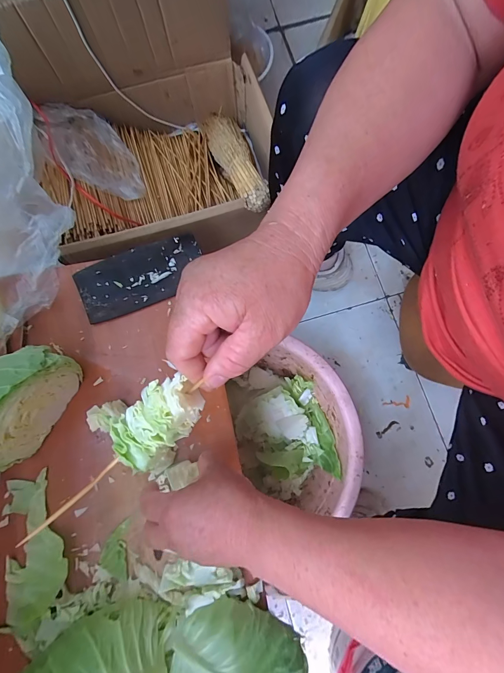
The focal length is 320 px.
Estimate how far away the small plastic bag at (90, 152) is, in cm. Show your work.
Endpoints: (34, 116), (143, 196)
Physical size ≈ 23.7 cm
Size in the image = √((143 − 34)² + (196 − 116)²) = 135 px
Distance from the camera = focal length × physical size / size in the image = 320 × 23.7 / 135 = 56.2 cm
